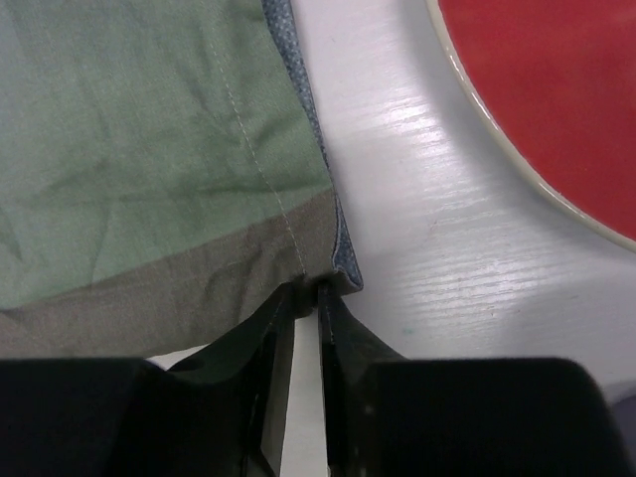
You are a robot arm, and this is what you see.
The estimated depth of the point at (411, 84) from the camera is 0.14 metres.
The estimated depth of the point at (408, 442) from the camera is 0.03 metres.
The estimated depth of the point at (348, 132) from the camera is 0.14 metres.
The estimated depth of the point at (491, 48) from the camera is 0.13 metres.
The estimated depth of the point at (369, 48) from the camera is 0.13 metres.
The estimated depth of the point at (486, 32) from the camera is 0.13 metres.
